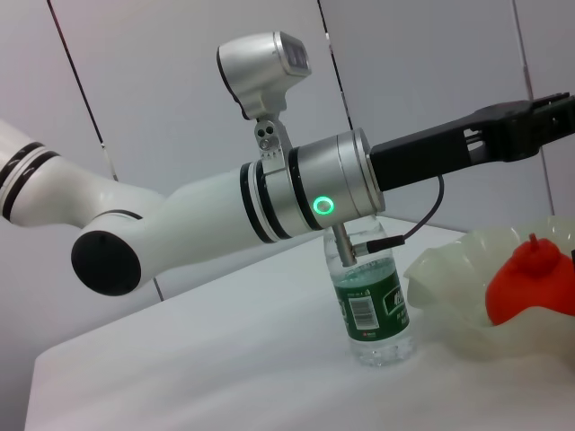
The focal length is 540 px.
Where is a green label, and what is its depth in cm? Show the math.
Position in the image: (374, 310)
Opposite edges: (343, 316), (404, 301)
Span in the image = sqrt((404 - 343)^2 + (316 - 301)^2) = 63 px
Actual span ≈ 5.6 cm
Distance from the camera = focal length * actual span / span in the image = 540 * 5.6 / 63 = 48.0 cm
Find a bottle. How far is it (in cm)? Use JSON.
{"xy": [368, 289], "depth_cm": 47.5}
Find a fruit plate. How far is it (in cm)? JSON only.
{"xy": [450, 277], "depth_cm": 56.1}
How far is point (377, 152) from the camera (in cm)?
36.6
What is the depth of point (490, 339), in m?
0.44
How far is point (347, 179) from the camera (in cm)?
36.6
